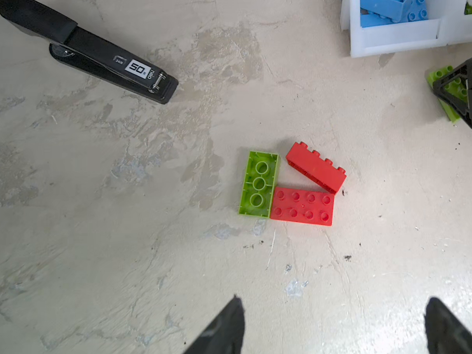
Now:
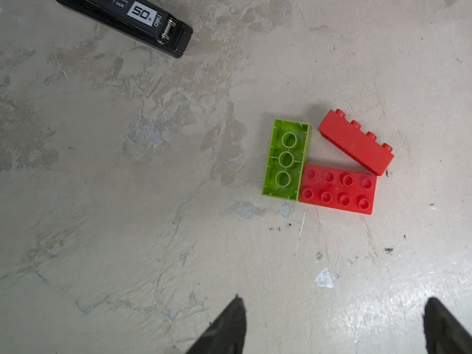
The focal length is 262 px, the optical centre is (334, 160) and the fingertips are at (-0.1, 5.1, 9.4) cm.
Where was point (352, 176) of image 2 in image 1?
[315, 194]
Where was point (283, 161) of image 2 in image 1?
[256, 185]
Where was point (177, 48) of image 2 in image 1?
[164, 96]
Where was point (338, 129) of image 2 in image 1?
[301, 157]
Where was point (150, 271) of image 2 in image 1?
[126, 297]
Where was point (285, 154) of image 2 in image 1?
[258, 179]
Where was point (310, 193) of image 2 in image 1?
[280, 211]
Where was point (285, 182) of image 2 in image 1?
[258, 202]
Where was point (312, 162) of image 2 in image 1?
[281, 186]
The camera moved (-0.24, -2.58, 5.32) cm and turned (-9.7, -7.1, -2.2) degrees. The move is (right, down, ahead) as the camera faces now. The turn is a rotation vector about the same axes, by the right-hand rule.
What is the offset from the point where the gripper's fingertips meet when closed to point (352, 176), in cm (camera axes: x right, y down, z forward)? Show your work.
In image 1: (315, 194)
Lens distortion: small
With the camera's turn undone = (315, 194) rotated by (9.7, 7.1, 2.2) degrees = (347, 149)
Parallax in y = 149 - 176 = -27 px
Pixels from centre = 149 - 160 = -11 px
Depth = (focal length * move down - pixels from centre * move ahead) / parallax = (262 * (-2.58) - (-11) * 5.32) / (-27) = (-675.96 - (-58.52)) / (-27) = -617.44 / (-27) = 22.9 cm
Right of the camera = (x - centre x) * depth / focal length = (352 - 334) * 22.9 / 262 = 1.6 cm
Down from the camera = (y - centre y) * depth / focal length = (176 - 160) * 22.9 / 262 = 1.4 cm
Offset = (right, down, depth) - fingertips = (1.6, 1.4, 22.9) - (-0.1, 5.1, 9.4) = (1.7, -3.7, 13.5) cm
If I closed now, would that point be between the fingertips? no
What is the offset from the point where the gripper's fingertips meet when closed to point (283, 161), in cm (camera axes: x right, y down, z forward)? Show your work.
In image 1: (256, 185)
Lens distortion: small, but non-square pixels can throw off triangulation
Estimated depth: about 22.9 cm
Right of the camera = (x - centre x) * depth / focal length = (283 - 334) * 22.9 / 262 = -4.5 cm
Down from the camera = (y - centre y) * depth / focal length = (161 - 160) * 22.9 / 262 = 0.1 cm
Offset = (right, down, depth) - fingertips = (-4.5, 0.1, 22.9) - (-0.1, 5.1, 9.4) = (-4.4, -5.0, 13.5) cm
If I closed now, would that point be between the fingertips? no
